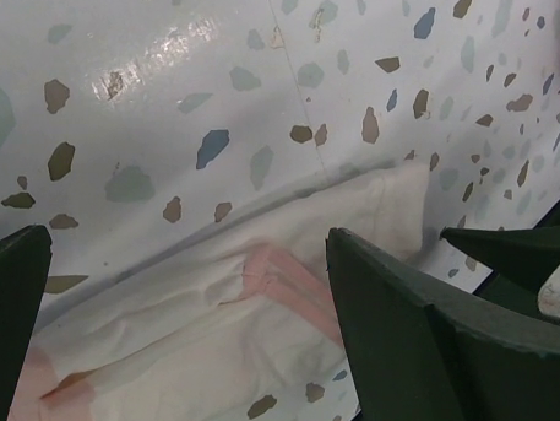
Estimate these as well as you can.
Is the fabric near [228, 322] on the left or right of the gripper as seen in the photo? Reply in plain English.
=> I'm going with right.
How far away from the viewer does the fabric near [228, 322] sit? [metres] Reply in plain English.
=> Looks like 0.208 m.
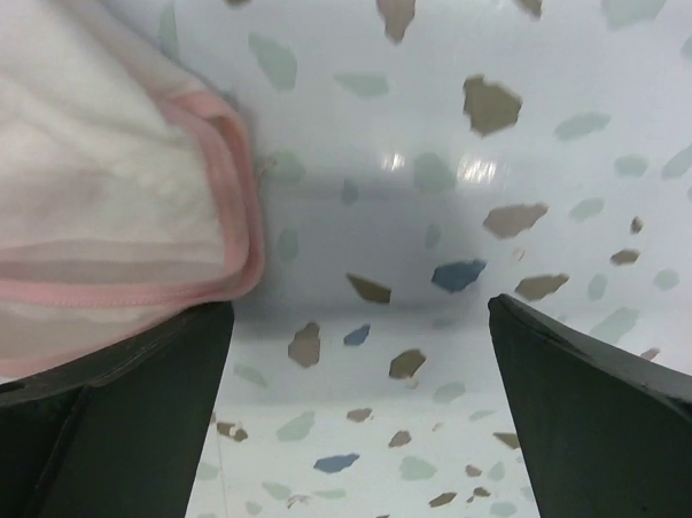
Is the fabric near [124, 217] on the left or right of the gripper as seen in the photo? Reply in plain English.
=> I'm going with left.
How far away from the viewer does the fabric near [124, 217] sit? [metres] Reply in plain English.
=> Looks like 0.126 m.
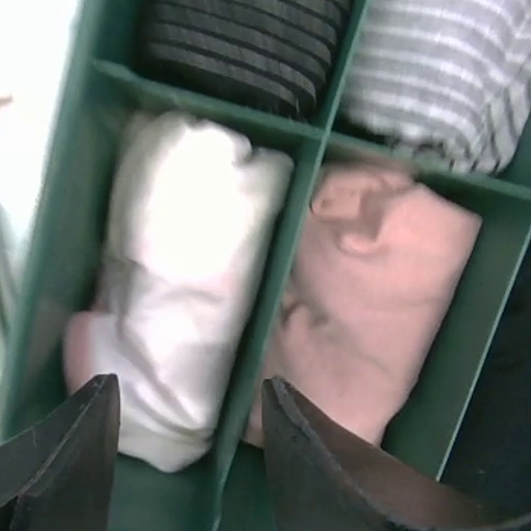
How far away from the viewer does the green divided tray near [203, 518] sit? [metres] Reply in plain English.
=> Looks like 0.174 m.
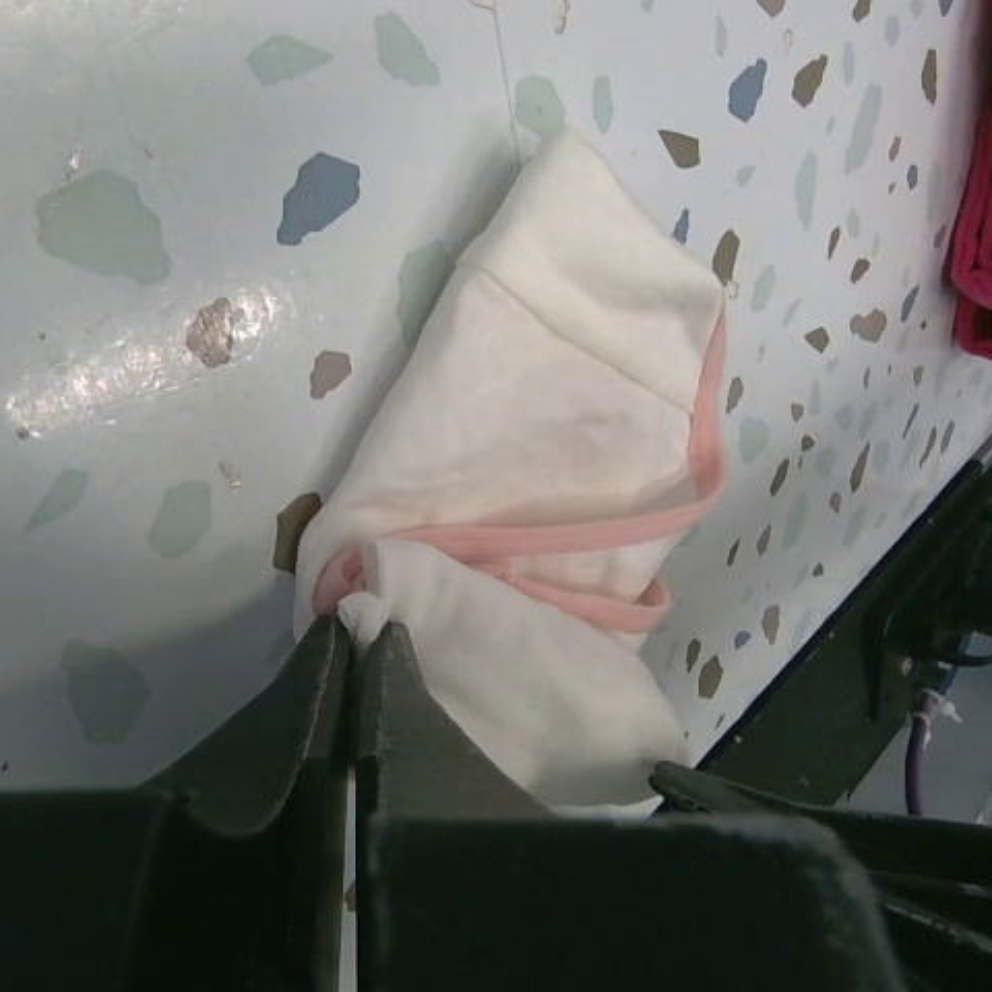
How far away from the viewer does the pale pink underwear near [486, 548] sit? [metres] Reply in plain English.
=> Looks like 0.168 m.
